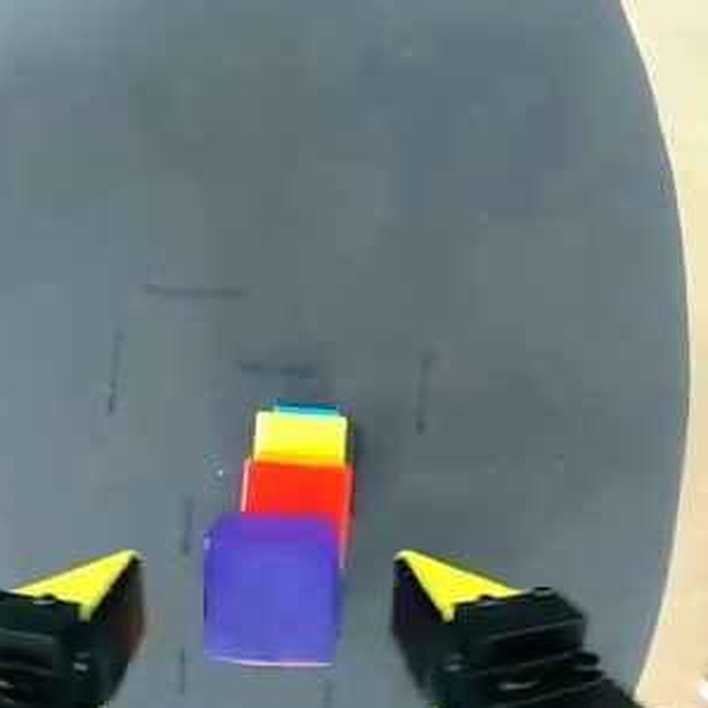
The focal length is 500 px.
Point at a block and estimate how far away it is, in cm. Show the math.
Location: (309, 439)
Edge pixels: (258, 434), (347, 441)
Size in the image = √((347 - 258)² + (441 - 434)²) = 89 px
Real size ≈ 3.0 cm
Distance from the camera = focal length · real size / size in the image = 500 · 3.0 / 89 = 16.9 cm
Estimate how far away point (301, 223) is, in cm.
26.2
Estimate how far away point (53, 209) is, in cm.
26.9
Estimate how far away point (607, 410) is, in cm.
24.6
